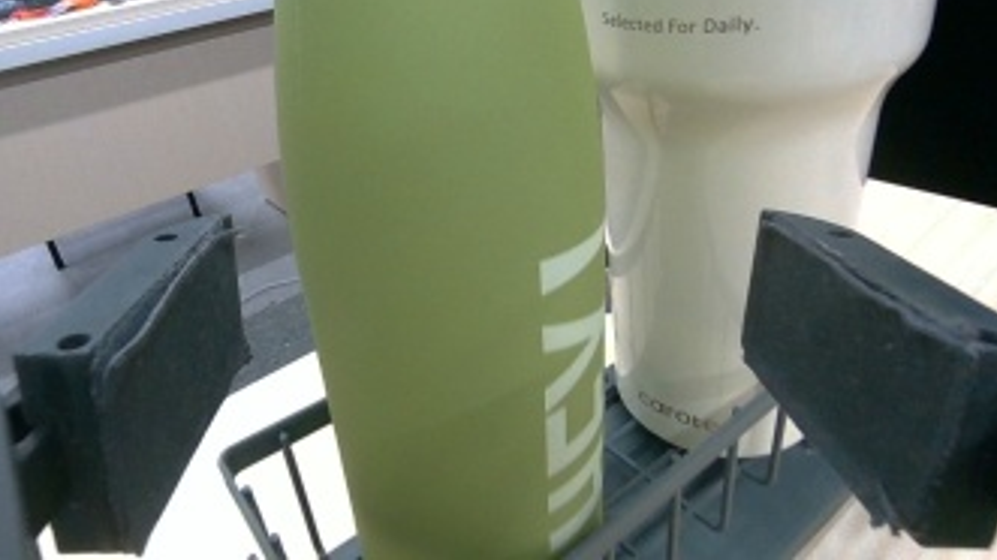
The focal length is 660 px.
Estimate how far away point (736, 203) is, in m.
0.189
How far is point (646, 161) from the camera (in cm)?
20.0
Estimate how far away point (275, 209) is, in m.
2.092
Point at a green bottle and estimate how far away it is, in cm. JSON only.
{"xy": [438, 182], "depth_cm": 11.1}
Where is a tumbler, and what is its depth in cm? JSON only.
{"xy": [742, 140], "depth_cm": 17.9}
